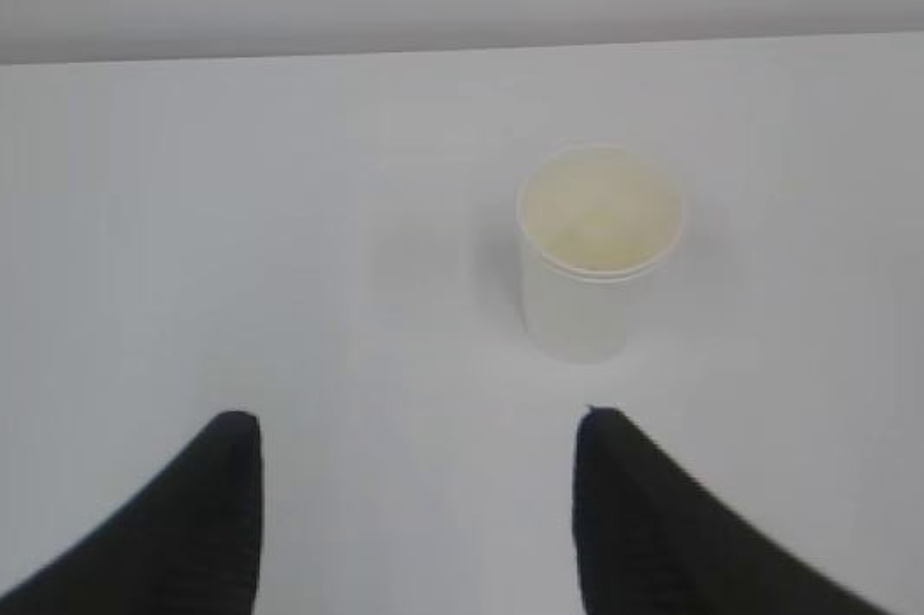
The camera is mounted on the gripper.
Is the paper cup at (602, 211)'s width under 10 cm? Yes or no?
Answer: Yes.
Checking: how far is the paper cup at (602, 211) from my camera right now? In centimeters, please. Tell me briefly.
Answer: Roughly 39.7 cm from the viewpoint.
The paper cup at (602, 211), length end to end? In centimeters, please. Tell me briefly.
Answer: 9.7 cm end to end.
